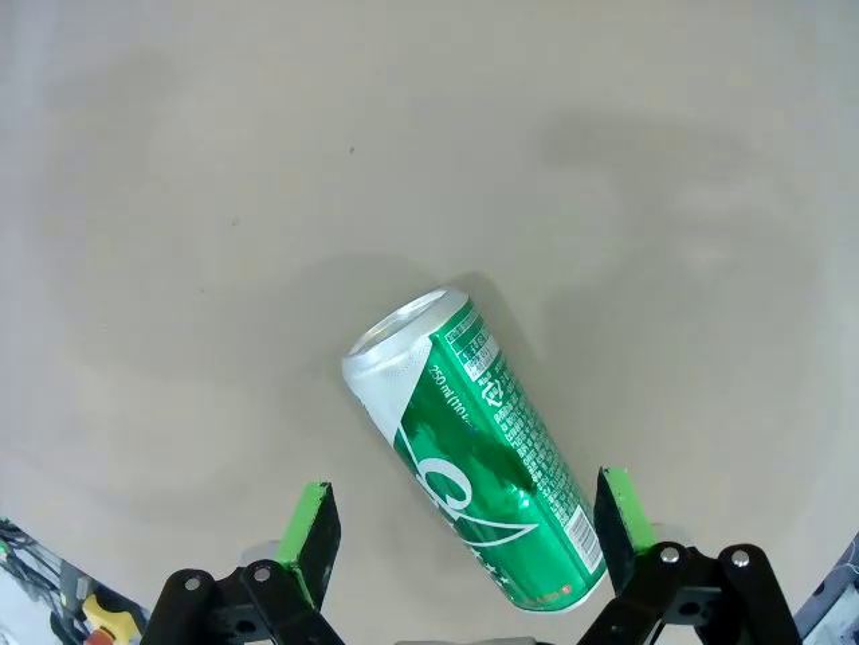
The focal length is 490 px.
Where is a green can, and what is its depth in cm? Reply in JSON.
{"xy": [477, 450], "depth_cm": 15.7}
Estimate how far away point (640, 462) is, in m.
0.204
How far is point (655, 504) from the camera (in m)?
0.210
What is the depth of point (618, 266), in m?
0.180
